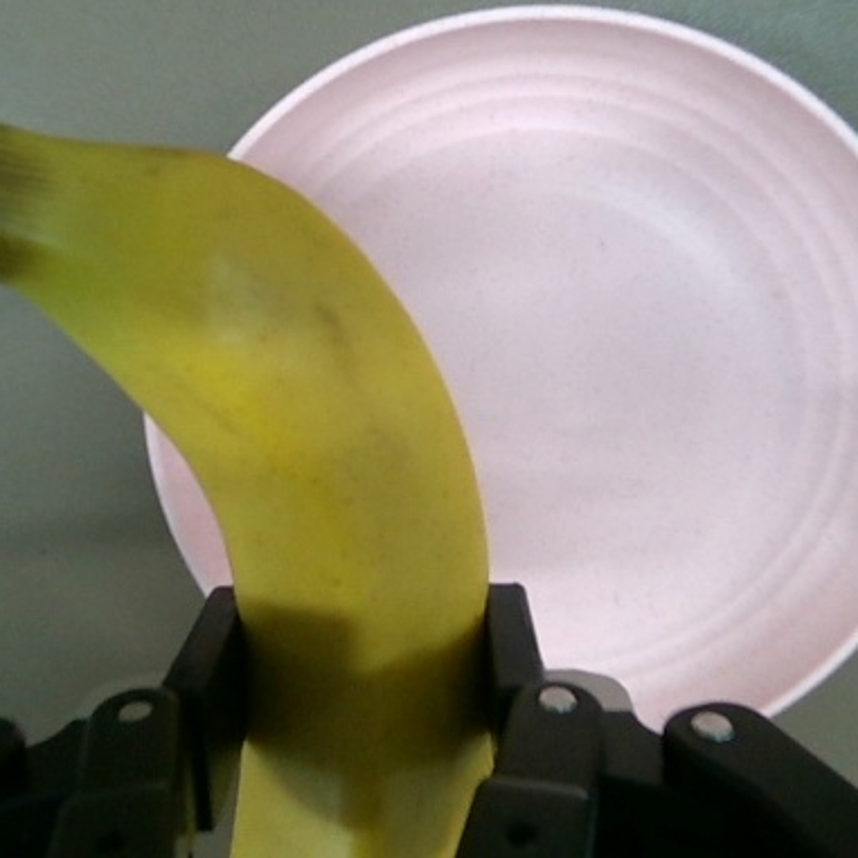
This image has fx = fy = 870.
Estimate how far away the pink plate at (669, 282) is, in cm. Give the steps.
True size ~ 18.2 cm
Opposite edges: (470, 15), (856, 644)
Apparent size = sqrt((856 - 470)**2 + (644 - 15)**2) = 738 px
Depth = focal length * true size / apparent size = 870 * 18.2 / 738 = 21.5 cm
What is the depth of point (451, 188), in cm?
21.9
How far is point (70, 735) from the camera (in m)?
0.119
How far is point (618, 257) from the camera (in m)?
0.219
